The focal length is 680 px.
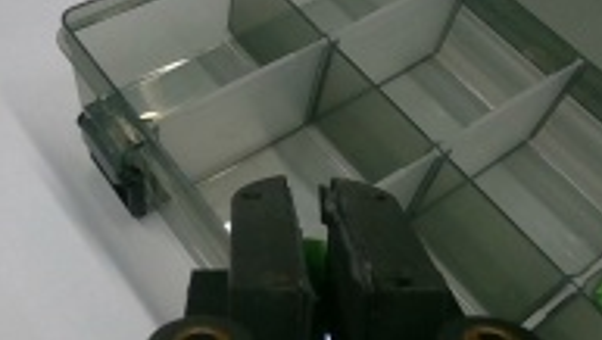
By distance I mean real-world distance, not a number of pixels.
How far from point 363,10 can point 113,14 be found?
0.107 metres

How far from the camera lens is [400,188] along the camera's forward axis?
0.187 m

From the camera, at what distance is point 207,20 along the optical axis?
0.785ft

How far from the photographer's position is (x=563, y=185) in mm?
240

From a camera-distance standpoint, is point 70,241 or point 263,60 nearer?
point 70,241

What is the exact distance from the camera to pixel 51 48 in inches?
9.48

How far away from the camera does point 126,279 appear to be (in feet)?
0.644

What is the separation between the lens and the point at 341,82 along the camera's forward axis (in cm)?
21.1

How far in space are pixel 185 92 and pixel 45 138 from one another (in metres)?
0.051

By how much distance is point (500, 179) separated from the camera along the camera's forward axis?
23.8cm

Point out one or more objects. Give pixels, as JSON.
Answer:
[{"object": "compartment box", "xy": [216, 70]}]

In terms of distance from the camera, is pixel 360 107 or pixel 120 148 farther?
pixel 360 107

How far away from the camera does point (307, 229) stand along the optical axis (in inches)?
8.43

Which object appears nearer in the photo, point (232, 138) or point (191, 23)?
point (232, 138)

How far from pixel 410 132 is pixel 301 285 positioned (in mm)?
124

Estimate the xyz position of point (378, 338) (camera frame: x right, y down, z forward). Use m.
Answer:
(0.009, 0.019, 0.076)

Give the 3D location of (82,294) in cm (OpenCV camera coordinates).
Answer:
(-6.3, 3.6, 19.1)

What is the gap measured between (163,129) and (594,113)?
13.5cm
